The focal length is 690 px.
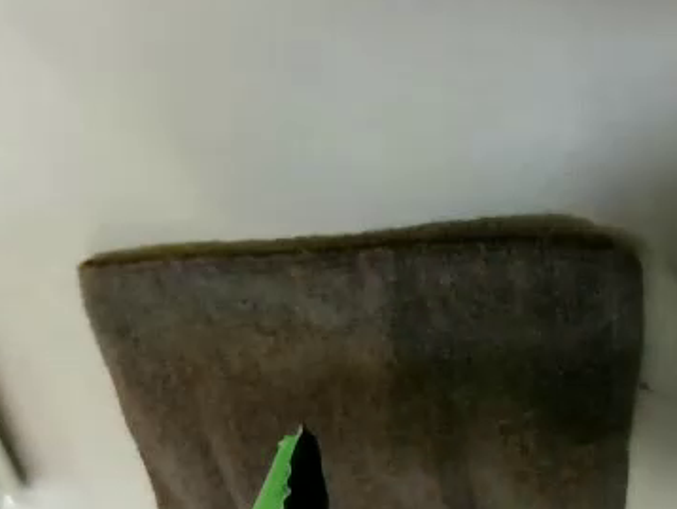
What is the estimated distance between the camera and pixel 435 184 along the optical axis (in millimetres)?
159

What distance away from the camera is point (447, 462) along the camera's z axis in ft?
0.550

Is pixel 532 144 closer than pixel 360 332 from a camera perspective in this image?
Yes

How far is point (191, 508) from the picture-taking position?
21.6 centimetres

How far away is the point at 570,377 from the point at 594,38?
0.249 feet

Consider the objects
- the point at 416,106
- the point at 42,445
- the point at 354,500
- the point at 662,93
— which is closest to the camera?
the point at 662,93

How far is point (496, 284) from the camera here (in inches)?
5.93

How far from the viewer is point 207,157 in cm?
18.3

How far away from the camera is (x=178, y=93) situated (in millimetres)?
181

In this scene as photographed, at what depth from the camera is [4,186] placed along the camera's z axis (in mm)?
222

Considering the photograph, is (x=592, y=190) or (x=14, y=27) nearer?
(x=592, y=190)

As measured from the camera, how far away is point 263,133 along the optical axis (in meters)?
0.173

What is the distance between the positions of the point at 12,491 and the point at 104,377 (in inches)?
3.38

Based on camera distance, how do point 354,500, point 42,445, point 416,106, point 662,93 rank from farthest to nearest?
point 42,445 → point 354,500 → point 416,106 → point 662,93

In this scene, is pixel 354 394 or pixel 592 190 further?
pixel 354 394

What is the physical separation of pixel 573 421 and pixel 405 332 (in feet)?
0.150

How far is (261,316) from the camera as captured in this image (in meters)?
0.181

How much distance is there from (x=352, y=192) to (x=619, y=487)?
101mm

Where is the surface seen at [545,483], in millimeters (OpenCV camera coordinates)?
(50, 57, 158)

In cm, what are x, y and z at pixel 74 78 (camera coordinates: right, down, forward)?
(-8.0, -5.3, 19.5)

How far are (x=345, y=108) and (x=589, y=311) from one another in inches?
2.90

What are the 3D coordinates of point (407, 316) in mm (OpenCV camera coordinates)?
(16, 15, 162)
